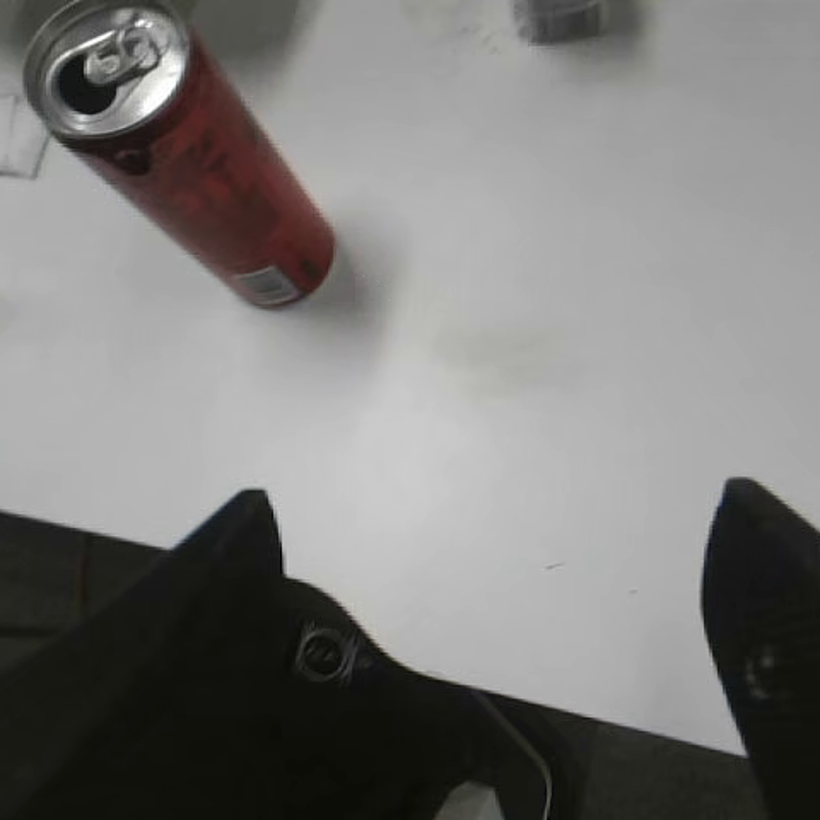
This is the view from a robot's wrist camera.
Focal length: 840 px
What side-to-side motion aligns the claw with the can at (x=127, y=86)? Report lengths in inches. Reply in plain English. Just about 4.2 inches left.
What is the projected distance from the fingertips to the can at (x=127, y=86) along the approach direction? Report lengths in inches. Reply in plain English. Around 6.7 inches to go.
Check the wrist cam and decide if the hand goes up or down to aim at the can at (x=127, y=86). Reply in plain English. In the picture, up.
